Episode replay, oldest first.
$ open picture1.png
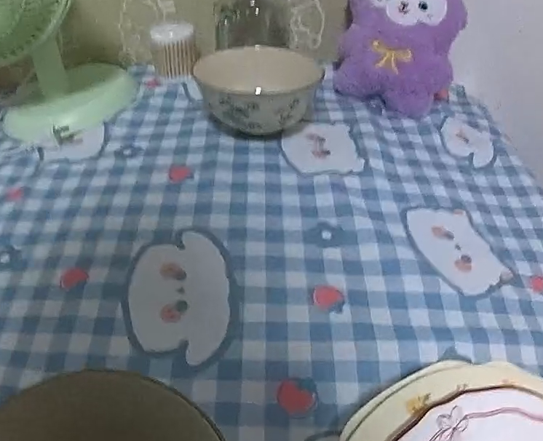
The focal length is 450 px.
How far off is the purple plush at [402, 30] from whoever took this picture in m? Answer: 0.462
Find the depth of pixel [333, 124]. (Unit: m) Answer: 0.478
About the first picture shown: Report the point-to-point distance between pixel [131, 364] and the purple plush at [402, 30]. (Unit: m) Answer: 0.439
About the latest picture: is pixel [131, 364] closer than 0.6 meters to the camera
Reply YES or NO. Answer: YES
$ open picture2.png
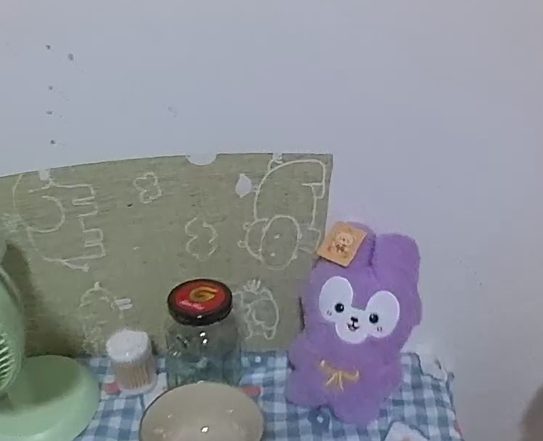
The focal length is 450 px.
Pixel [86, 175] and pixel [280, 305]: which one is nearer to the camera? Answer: pixel [86, 175]
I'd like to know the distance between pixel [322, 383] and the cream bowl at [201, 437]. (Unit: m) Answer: 0.148
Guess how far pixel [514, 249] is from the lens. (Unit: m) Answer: 0.545
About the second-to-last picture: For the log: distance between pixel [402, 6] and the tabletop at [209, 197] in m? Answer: 0.318
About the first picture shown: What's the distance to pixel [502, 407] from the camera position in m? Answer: 0.200
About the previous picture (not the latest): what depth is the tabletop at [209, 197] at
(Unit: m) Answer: 0.379
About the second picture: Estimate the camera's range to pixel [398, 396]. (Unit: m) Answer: 0.526
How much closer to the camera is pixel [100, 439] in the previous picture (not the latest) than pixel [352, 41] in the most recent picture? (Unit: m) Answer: 0.278
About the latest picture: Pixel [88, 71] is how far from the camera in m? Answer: 0.425
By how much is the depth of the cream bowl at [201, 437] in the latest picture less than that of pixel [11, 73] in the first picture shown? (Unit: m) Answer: 0.146
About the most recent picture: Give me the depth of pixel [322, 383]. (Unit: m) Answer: 0.474
